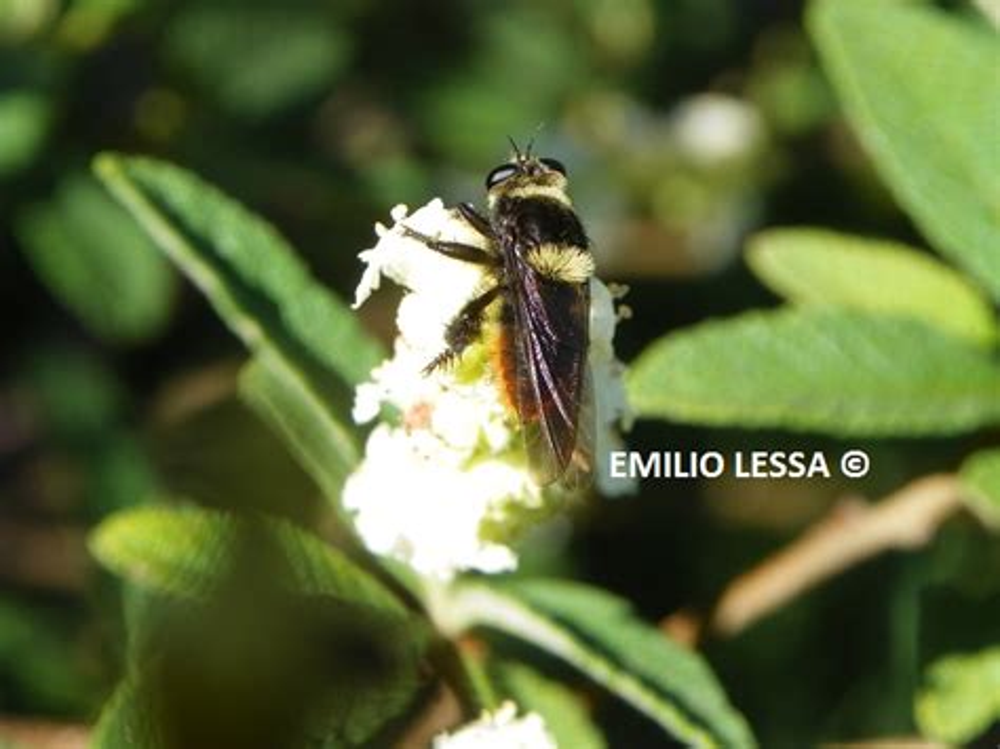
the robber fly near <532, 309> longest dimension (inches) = 0.9
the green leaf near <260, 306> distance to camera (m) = 0.185
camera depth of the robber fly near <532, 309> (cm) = 18.0
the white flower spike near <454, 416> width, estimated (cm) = 1.7
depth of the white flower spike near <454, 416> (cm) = 17.7
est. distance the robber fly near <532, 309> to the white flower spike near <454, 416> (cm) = 0.9
